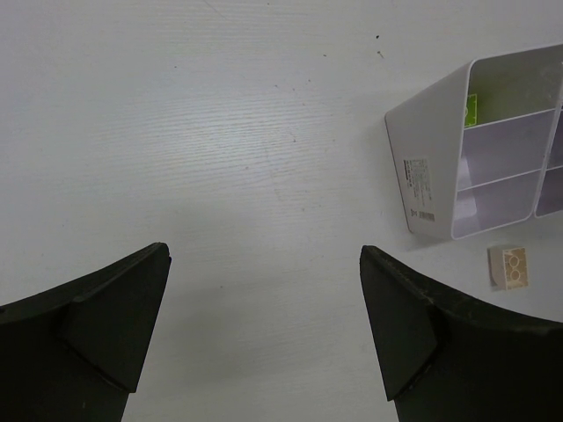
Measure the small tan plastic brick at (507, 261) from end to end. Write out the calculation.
Real size ≈ 5.1 cm
Opposite edges: (506, 245), (510, 289)
Size in pixels = √((510 - 506)² + (289 - 245)²) = 44 px
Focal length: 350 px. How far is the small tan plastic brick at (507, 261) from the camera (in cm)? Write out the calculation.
Distance from the camera = focal length · real size / size in pixels = 350 · 5.1 / 44 = 40.6 cm
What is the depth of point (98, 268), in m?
0.332
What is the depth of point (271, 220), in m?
0.362
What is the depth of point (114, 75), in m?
0.332
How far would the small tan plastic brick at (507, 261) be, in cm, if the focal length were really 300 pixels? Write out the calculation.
Distance from the camera = focal length · real size / size in pixels = 300 · 5.1 / 44 = 34.8 cm
